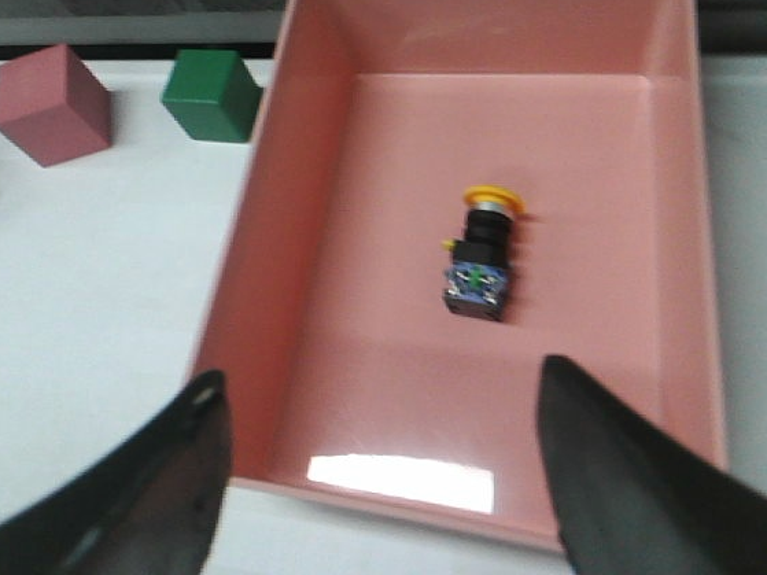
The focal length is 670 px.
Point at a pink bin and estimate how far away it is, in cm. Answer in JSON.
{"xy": [537, 74], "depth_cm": 49.0}
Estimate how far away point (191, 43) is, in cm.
56.5
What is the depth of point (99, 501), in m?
0.07
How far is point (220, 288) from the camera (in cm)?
34.9
